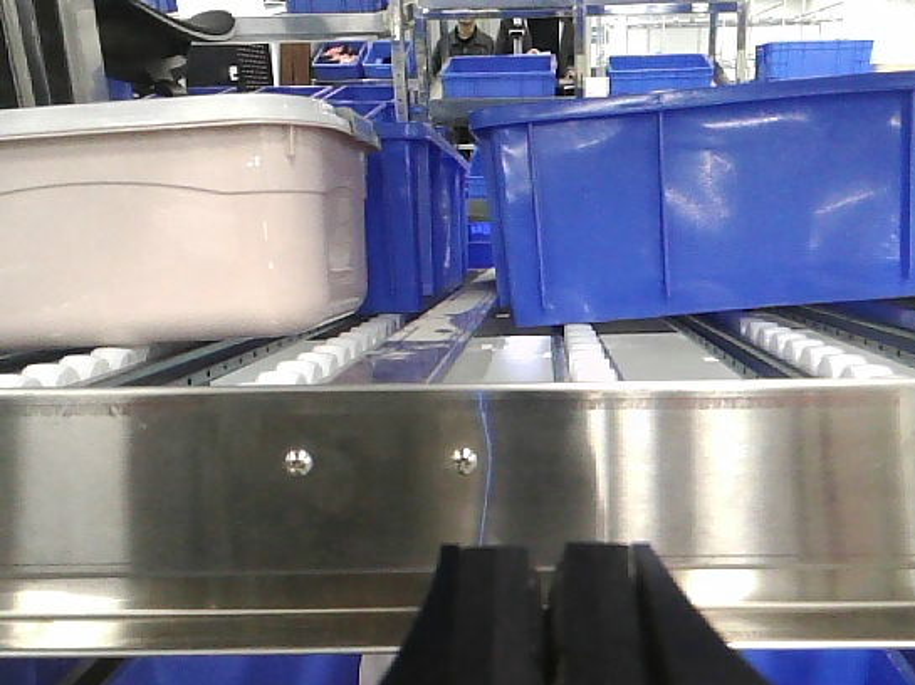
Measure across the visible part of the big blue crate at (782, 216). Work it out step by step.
Physical size ≈ 16.5 cm
Opposite edges: (772, 82), (789, 305)
Apparent size = √((789 − 772)² + (305 − 82)²) = 224 px
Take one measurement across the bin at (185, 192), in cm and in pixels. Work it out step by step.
Physical size ≈ 14.7 cm
Opposite edges: (182, 96), (191, 339)
Apparent size = √((191 − 182)² + (339 − 96)²) = 243 px
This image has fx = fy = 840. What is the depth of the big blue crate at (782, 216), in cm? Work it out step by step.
Distance from the camera = focal length × physical size ÷ apparent size = 840 × 16.5 ÷ 224 = 61.9 cm
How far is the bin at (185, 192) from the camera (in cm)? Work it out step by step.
Distance from the camera = focal length × physical size ÷ apparent size = 840 × 14.7 ÷ 243 = 50.8 cm
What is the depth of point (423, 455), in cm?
28.7
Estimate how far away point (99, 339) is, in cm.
53.5
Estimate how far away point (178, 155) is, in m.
0.493
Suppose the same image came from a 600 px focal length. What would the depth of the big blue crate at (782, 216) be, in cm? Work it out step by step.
Distance from the camera = focal length × physical size ÷ apparent size = 600 × 16.5 ÷ 224 = 44.2 cm
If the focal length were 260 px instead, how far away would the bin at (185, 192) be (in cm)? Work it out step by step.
Distance from the camera = focal length × physical size ÷ apparent size = 260 × 14.7 ÷ 243 = 15.7 cm
